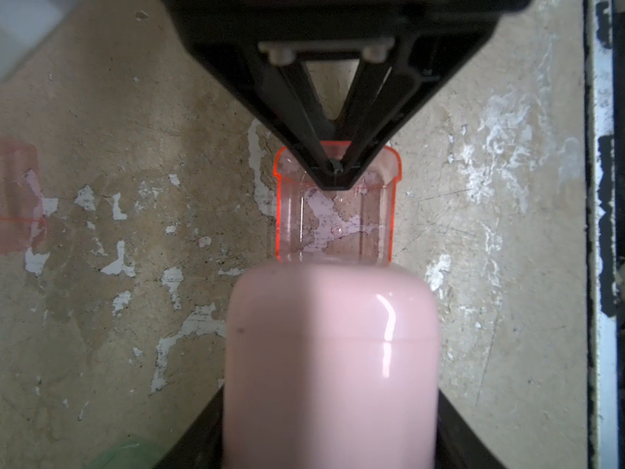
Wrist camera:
the point at 285,181 depth estimate (inches): 5.8
distance camera to the point at 179,131 (inches): 6.4
the point at 163,272 depth value (inches): 6.3
